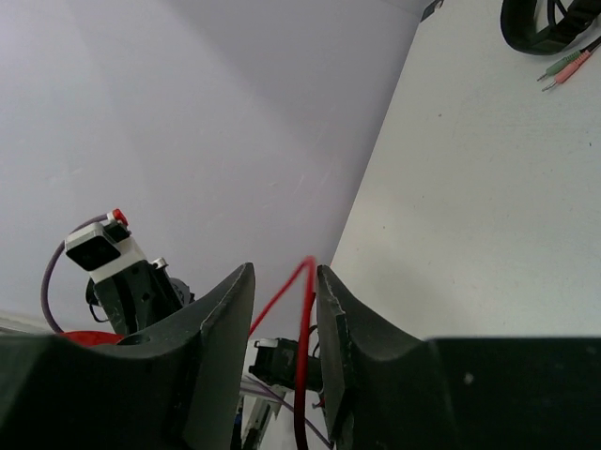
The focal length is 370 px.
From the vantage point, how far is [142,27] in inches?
32.14

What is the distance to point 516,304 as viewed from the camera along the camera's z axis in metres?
0.33

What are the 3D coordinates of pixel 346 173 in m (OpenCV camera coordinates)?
(0.118, -0.145, 0.945)

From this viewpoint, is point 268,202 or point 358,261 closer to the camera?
point 358,261

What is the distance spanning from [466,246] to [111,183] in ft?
2.62

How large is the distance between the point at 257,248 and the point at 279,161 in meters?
0.23

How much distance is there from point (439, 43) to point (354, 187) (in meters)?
0.38

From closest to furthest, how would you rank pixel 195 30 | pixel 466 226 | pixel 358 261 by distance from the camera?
pixel 466 226 → pixel 358 261 → pixel 195 30

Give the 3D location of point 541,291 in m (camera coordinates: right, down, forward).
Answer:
(0.205, 0.052, 0.310)

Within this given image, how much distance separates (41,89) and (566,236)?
3.282 feet

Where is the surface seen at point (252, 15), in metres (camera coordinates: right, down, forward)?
(-0.113, -0.498, 0.842)

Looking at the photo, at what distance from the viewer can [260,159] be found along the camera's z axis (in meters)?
0.92

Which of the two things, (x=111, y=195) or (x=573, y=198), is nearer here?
(x=573, y=198)

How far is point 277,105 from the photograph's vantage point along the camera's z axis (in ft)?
2.93

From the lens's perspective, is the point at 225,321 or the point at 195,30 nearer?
the point at 225,321

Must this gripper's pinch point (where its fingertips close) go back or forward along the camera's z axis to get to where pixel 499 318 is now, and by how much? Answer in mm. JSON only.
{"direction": "forward", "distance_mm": 197}

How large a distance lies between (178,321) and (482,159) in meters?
0.45

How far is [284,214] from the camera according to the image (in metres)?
0.95

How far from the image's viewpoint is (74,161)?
855 mm

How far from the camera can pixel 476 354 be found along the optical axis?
35 mm

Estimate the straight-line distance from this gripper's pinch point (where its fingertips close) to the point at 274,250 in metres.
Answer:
0.82

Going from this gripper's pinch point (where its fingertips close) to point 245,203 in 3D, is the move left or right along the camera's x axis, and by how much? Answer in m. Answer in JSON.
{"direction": "left", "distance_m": 0.134}

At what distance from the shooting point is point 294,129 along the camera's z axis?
35.83 inches

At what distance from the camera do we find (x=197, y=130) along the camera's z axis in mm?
878

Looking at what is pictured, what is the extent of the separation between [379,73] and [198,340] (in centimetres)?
94.6

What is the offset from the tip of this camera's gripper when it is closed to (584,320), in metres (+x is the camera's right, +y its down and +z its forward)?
(0.214, 0.049, 0.117)

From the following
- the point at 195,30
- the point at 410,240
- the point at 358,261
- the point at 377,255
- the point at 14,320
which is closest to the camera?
the point at 410,240
